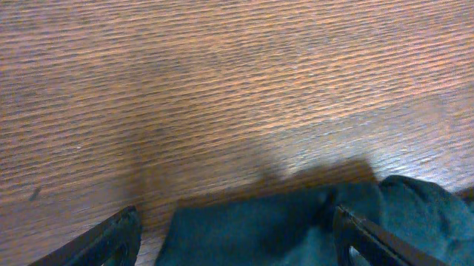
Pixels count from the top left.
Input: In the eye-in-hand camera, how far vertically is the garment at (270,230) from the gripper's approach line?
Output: Down: 1.1 cm
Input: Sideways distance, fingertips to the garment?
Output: Right: 1.5 cm
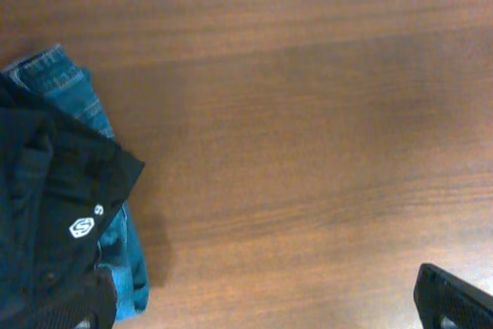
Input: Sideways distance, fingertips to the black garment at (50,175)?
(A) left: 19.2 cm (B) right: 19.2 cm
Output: A
